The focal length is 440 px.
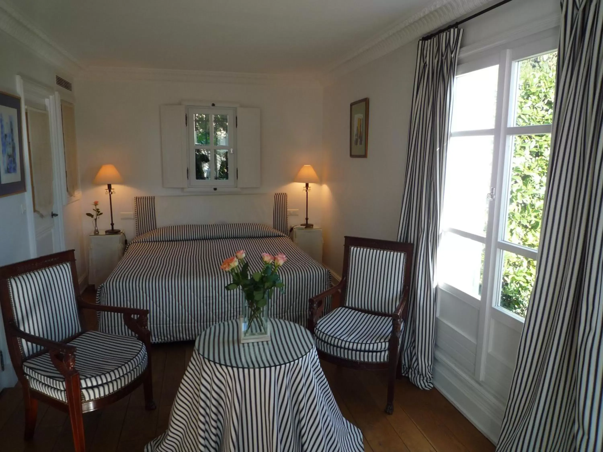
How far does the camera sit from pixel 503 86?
236 cm

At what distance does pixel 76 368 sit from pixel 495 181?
241 cm

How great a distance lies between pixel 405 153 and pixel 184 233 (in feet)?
8.20

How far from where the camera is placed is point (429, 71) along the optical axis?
2883mm

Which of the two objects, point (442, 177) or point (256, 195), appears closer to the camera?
point (442, 177)

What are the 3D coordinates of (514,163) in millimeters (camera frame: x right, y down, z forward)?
(1131, -332, 2357)

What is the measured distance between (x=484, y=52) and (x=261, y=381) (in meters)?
2.12

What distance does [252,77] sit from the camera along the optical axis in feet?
16.5

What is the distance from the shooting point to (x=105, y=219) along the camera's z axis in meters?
4.96

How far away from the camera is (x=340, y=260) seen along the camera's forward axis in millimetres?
4953

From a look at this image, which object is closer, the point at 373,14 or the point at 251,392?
the point at 251,392

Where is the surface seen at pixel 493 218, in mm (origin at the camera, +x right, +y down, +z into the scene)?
(1065, -44, 2459)

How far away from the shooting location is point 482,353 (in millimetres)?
2570

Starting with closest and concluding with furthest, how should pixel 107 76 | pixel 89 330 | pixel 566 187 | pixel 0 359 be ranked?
1. pixel 566 187
2. pixel 0 359
3. pixel 89 330
4. pixel 107 76

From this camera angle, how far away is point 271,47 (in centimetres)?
377

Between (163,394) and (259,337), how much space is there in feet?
3.52

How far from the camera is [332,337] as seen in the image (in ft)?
9.01

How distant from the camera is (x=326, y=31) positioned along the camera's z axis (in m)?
3.30

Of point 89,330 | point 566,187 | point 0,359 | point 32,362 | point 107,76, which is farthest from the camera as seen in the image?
point 107,76

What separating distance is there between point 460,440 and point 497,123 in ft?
5.78

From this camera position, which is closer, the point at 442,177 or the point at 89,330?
the point at 442,177

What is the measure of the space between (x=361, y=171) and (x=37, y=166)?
2.78 metres

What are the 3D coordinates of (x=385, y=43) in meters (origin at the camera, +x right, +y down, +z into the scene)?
(0.67, -1.45, 3.53)
